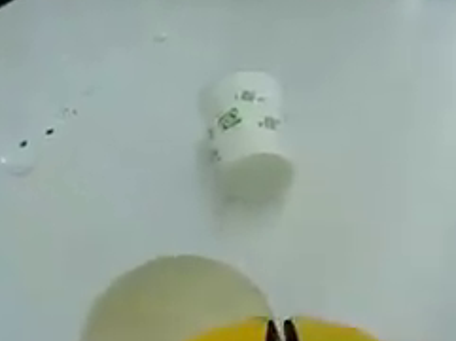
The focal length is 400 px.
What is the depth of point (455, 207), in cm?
27.9
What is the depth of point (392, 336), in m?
0.210
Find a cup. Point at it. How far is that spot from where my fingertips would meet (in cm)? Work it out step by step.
Where the fingertips would meet: pixel (265, 285), depth ≈ 12.4 cm
Cup: pixel (241, 107), depth ≈ 28.9 cm
Ahead = object depth - fingertip depth = 28.9 - 12.4 = 16.5 cm
Right of the fingertips ≈ -2.1 cm
Down from the fingertips ≈ -6.8 cm
Total distance = √(ahead² + right² + down²) = √(16.5² + (-2.1)² + (-6.8)²) = 18.0 cm
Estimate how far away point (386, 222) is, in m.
0.275
